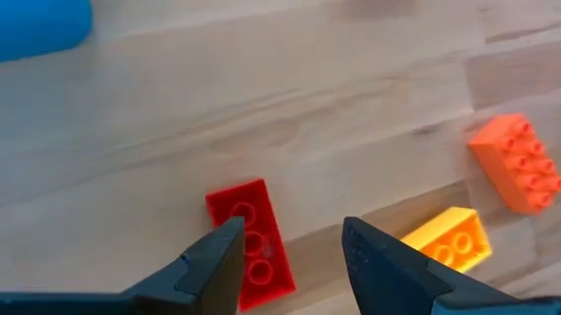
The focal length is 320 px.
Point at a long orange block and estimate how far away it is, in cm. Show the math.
Position in the image: (507, 146)
Endpoints: (491, 121), (545, 208)
Apparent size = sqrt((545 - 491)^2 + (208 - 121)^2) = 102 px
Actual size ≈ 6.8 cm
Depth = focal length * actual size / apparent size = 320 * 6.8 / 102 = 21.3 cm
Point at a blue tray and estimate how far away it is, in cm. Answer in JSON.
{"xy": [9, 28], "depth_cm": 12.2}
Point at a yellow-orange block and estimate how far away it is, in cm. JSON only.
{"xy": [450, 238], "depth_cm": 19.9}
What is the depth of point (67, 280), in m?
0.166
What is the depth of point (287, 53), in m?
0.189
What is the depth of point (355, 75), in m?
0.200
